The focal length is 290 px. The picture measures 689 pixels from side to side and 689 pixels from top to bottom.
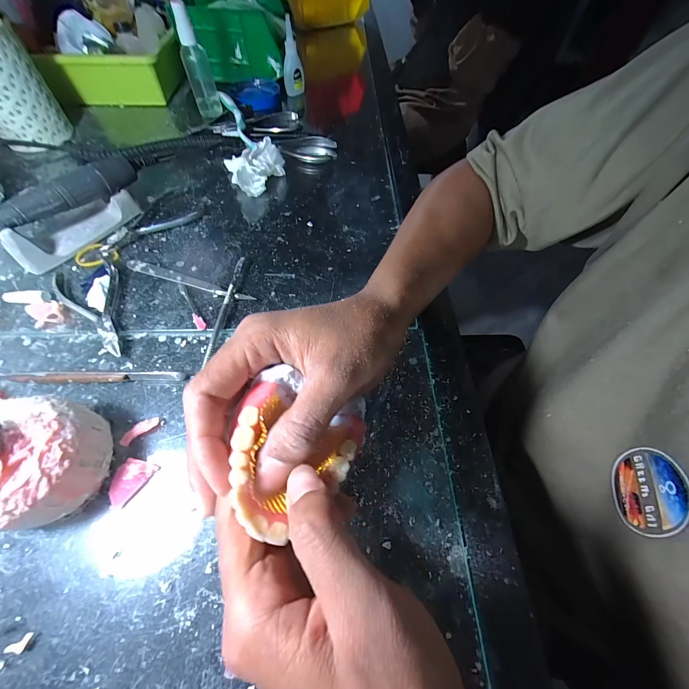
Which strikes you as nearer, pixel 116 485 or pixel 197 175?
pixel 116 485

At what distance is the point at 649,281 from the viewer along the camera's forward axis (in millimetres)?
182

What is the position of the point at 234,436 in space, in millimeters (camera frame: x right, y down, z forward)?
(-48, 40, 126)

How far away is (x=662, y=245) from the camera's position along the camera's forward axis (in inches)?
6.84

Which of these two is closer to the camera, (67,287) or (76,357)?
(76,357)

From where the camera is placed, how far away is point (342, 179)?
37.2 cm

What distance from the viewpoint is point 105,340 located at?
24.0cm

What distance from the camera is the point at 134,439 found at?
0.21 m

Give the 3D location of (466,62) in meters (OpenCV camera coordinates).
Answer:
(0.323, -0.753, 0.779)

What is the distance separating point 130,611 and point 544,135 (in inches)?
16.11

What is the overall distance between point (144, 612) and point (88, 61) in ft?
2.12

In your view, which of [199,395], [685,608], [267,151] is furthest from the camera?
[267,151]

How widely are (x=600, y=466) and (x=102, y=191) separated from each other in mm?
509

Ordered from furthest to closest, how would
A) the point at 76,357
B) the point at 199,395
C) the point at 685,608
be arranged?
1. the point at 76,357
2. the point at 685,608
3. the point at 199,395

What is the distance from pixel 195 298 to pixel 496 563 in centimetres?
31.2

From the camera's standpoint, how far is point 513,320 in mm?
1227

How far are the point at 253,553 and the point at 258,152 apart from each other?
0.40 metres

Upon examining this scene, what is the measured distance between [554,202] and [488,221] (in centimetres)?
5.1

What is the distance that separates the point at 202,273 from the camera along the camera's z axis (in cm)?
29.1

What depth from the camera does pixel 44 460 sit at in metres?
0.16

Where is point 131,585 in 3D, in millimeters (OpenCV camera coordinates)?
(-125, 141, 171)

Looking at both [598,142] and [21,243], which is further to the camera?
[21,243]

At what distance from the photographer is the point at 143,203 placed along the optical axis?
13.39 inches
